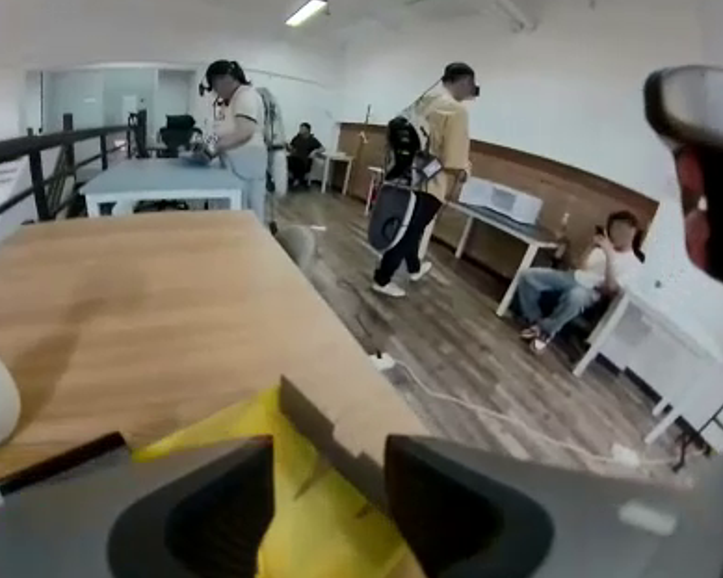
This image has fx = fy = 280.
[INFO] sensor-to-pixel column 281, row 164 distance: 204 centimetres
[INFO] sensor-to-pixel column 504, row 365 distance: 190 centimetres
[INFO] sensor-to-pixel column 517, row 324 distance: 248 centimetres
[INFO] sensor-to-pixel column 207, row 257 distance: 58 centimetres
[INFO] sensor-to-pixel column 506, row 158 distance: 298 centimetres
